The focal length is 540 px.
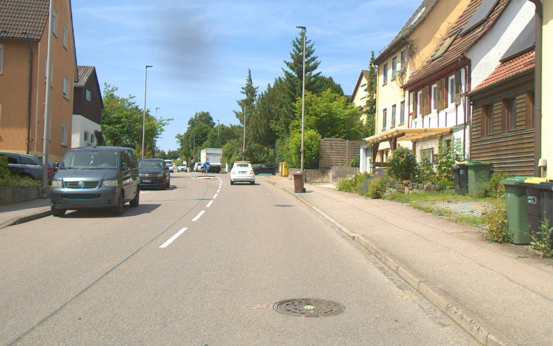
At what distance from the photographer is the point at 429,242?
9353mm

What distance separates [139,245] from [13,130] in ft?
64.7

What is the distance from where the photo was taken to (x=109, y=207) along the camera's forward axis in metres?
15.2

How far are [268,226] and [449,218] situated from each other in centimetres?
422

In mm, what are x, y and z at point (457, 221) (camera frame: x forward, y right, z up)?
(11938, 3983, -1014)

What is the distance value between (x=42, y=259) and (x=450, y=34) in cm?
2282

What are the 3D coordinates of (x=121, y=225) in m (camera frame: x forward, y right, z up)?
(13.42, -3.78, -1.21)

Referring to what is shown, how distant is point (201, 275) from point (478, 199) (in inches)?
435

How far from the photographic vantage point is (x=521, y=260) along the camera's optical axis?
24.9 feet

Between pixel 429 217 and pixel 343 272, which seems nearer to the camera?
pixel 343 272

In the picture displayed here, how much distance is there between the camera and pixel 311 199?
21668mm

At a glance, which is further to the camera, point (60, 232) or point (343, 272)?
point (60, 232)

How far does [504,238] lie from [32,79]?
24285mm

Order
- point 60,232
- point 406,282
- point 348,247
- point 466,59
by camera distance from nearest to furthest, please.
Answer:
point 406,282
point 348,247
point 60,232
point 466,59

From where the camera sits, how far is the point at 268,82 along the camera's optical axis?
55141 millimetres

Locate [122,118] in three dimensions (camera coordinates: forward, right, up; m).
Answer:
(53.02, -14.92, 5.07)

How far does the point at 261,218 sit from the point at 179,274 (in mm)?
7526

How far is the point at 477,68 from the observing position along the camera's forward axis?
774 inches

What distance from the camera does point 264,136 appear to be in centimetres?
5416

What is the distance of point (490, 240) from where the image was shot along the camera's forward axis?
9.39 meters

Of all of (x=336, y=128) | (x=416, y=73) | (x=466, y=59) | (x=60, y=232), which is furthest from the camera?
(x=336, y=128)

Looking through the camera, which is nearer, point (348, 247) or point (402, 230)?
point (348, 247)

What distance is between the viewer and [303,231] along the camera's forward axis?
1213 cm
